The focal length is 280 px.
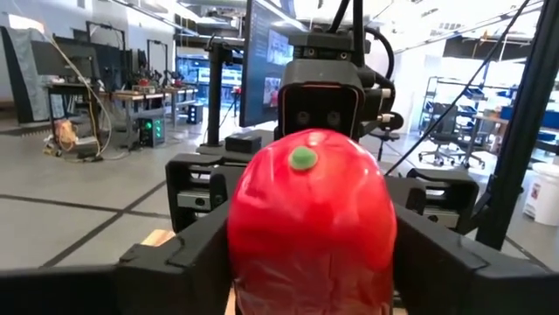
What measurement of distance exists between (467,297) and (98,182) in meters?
3.771

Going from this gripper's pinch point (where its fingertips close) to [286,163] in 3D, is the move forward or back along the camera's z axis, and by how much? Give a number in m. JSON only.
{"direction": "back", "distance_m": 0.029}

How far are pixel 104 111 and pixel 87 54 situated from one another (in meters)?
0.809

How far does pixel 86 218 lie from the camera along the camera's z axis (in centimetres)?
242.5

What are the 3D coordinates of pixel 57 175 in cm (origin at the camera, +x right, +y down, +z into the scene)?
(-258.6, 17.4, 322.2)

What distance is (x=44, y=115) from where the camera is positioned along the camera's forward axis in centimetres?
492.0

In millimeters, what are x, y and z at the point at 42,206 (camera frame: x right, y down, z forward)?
(-2168, 421, 2532)

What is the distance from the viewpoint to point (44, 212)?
245.5cm

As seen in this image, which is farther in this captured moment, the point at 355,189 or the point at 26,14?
the point at 26,14

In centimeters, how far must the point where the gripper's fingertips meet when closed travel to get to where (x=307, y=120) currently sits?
8.1

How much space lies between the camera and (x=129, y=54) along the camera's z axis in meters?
4.828

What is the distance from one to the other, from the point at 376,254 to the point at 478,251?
0.023 metres

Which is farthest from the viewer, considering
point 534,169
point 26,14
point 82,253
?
point 26,14

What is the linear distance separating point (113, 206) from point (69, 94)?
7.678 feet

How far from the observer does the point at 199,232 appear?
77mm

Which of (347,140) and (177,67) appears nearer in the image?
(347,140)

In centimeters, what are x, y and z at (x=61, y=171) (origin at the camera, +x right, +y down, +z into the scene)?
(-265.5, 12.9, 337.4)

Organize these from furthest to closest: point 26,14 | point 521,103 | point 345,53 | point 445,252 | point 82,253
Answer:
point 26,14
point 82,253
point 521,103
point 345,53
point 445,252

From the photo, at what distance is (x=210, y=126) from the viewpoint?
114.1 centimetres

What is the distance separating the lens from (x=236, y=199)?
0.082m

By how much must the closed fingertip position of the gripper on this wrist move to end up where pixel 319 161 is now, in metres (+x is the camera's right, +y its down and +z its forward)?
(0.000, -0.019, -0.031)

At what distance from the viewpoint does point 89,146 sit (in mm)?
4011

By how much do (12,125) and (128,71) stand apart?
92.75 inches

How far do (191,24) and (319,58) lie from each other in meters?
6.066

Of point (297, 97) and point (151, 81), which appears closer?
point (297, 97)

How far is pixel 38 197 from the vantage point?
2.701 m

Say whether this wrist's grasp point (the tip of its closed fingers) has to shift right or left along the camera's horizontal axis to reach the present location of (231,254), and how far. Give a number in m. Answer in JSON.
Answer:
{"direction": "left", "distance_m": 0.025}
